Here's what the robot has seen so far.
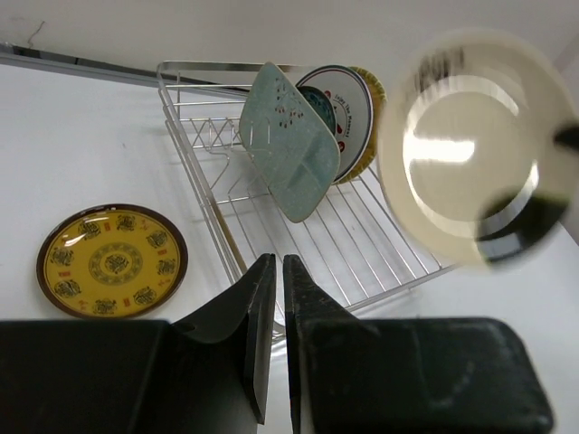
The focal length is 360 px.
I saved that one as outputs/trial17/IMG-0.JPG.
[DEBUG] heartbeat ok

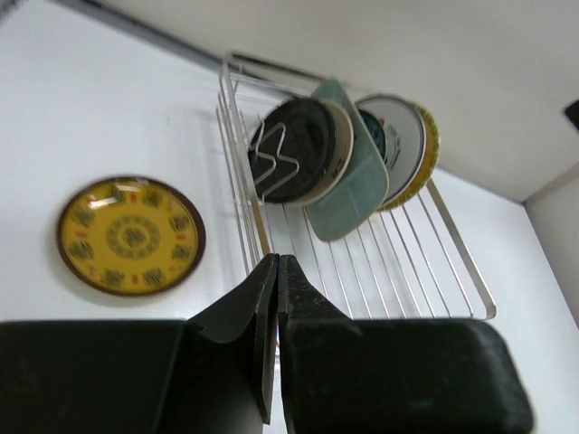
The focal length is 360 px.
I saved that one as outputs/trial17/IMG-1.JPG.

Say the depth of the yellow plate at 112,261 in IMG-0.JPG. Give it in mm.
398 millimetres
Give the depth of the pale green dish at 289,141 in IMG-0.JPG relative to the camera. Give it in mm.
471 millimetres
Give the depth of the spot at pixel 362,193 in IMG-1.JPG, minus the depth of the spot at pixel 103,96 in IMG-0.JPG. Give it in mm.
-137 millimetres
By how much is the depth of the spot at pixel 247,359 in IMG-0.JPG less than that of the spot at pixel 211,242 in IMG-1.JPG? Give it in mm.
357 millimetres
